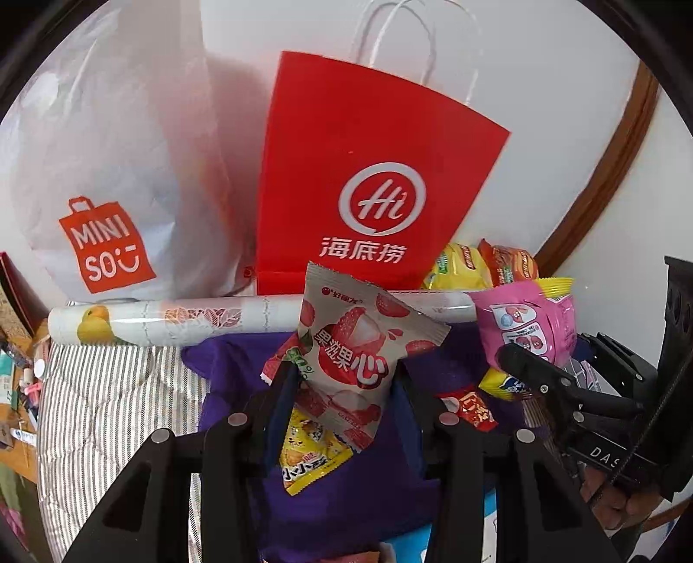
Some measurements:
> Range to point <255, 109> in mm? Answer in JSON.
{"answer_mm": 218}
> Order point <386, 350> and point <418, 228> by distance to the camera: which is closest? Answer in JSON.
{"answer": "point <386, 350>"}
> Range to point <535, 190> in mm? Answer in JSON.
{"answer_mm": 396}
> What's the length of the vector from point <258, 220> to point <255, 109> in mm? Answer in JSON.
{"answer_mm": 131}
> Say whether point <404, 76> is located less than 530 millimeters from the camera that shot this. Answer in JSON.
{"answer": true}
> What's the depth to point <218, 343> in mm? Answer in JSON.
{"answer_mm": 224}
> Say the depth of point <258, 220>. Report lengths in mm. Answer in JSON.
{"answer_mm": 228}
